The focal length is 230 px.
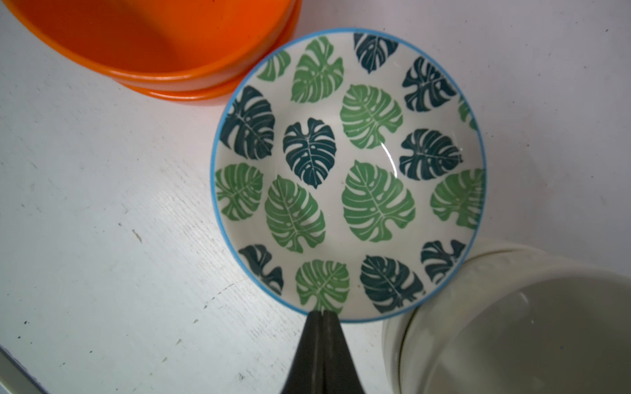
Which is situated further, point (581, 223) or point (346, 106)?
point (581, 223)

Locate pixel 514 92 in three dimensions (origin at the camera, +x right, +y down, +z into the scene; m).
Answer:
(0.153, -0.075, 0.170)

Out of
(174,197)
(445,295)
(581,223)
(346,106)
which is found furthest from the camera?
(581,223)

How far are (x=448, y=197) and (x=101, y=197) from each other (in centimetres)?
21.8

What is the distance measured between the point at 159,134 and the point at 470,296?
0.658 ft

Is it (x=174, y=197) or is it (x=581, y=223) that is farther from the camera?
(x=581, y=223)

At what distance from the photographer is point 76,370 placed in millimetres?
163

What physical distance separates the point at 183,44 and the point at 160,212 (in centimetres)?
10.2

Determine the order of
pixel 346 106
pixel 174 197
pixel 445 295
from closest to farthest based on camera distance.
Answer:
pixel 445 295
pixel 346 106
pixel 174 197

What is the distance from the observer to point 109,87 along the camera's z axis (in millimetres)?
153

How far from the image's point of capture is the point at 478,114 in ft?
0.56

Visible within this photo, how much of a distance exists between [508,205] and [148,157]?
269 millimetres

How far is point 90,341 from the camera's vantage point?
0.16 meters

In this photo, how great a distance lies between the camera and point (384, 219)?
0.455 ft

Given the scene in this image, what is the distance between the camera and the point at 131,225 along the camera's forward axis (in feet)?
0.52

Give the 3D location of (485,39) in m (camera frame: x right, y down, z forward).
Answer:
(0.127, -0.110, 0.166)

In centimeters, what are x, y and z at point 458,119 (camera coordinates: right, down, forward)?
(6.8, -3.4, 10.6)

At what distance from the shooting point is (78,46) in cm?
9.0

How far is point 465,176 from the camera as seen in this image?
108 millimetres

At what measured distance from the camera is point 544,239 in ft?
0.59

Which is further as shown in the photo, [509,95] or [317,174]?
[509,95]

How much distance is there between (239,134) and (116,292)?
14.9cm

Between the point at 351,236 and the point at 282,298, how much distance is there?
0.192 ft
